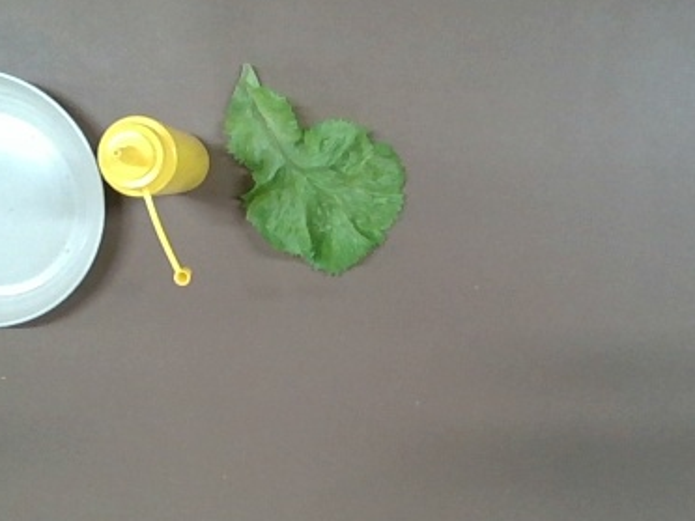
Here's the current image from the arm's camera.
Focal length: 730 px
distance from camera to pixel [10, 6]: 0.550 m.
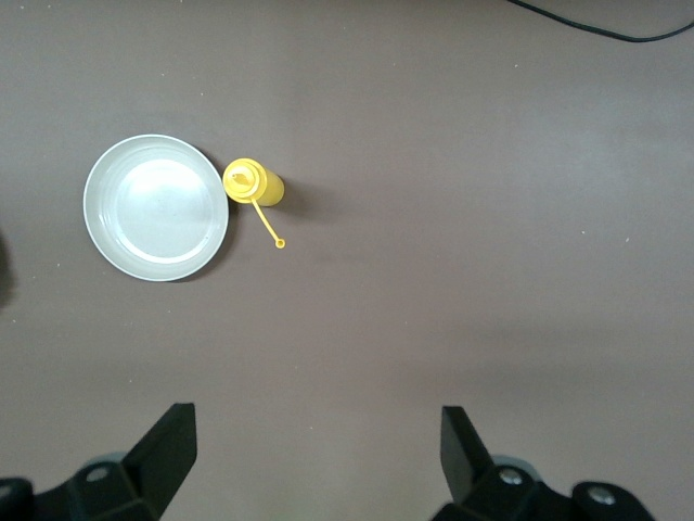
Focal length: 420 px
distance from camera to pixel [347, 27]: 0.565 m.
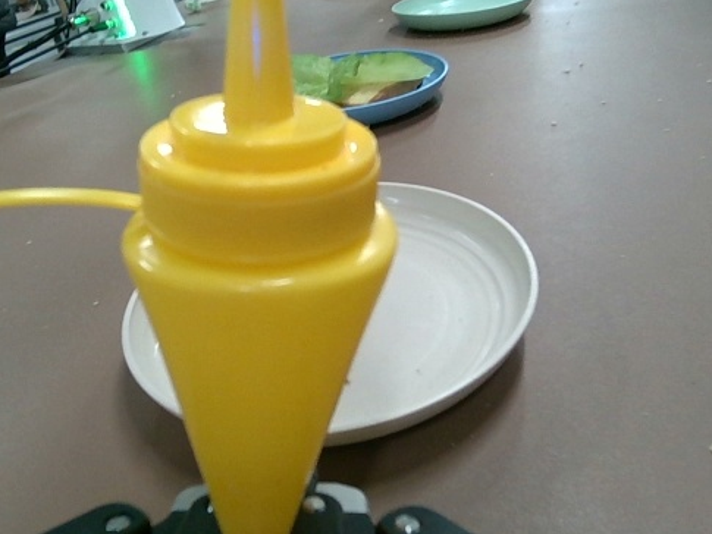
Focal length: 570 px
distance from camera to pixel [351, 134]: 0.084 m.
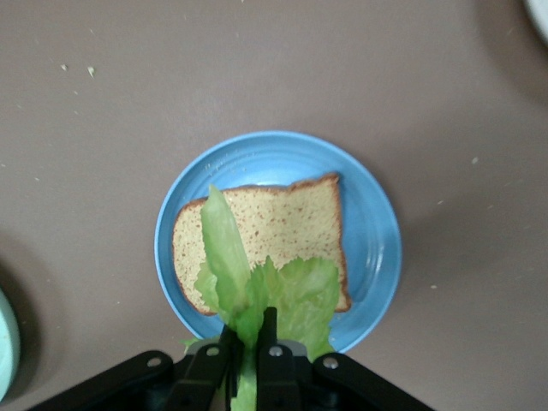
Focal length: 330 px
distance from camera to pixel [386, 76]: 0.261 m.
